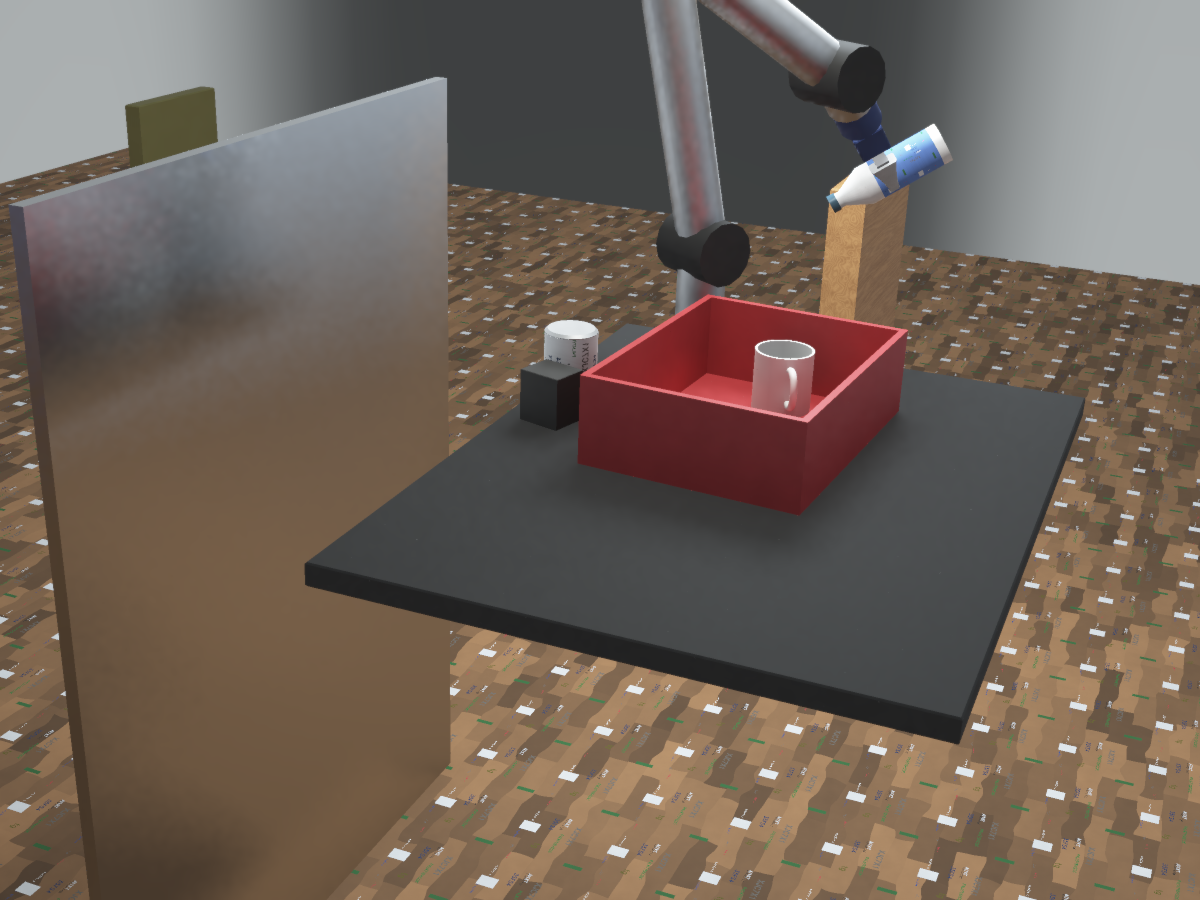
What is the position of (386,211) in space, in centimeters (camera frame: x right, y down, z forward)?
(-32.9, -36.7, 240.1)

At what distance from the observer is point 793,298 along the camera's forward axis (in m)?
5.875

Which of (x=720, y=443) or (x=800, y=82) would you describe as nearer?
(x=720, y=443)

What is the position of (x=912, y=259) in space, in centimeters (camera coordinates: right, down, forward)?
(128.8, -78.5, 643.0)

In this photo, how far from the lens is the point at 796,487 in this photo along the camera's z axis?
185.3cm

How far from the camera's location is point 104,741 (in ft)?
6.497

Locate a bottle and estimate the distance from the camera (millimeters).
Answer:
(909, 169), 2481 millimeters

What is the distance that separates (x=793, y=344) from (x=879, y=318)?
60.30 inches

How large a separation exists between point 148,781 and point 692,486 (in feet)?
2.748

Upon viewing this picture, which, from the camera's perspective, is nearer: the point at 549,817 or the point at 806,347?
the point at 806,347

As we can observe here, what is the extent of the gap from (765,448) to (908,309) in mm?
4086

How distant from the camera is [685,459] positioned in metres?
1.911

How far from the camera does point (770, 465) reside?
185.9 cm

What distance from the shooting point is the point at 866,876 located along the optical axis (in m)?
2.733

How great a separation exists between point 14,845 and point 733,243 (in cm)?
163.8

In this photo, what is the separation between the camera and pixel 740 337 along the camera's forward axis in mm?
2259

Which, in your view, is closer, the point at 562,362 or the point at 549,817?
the point at 562,362

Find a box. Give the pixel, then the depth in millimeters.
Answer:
(550, 394), 2071 millimeters

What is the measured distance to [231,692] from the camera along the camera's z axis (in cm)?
223.7
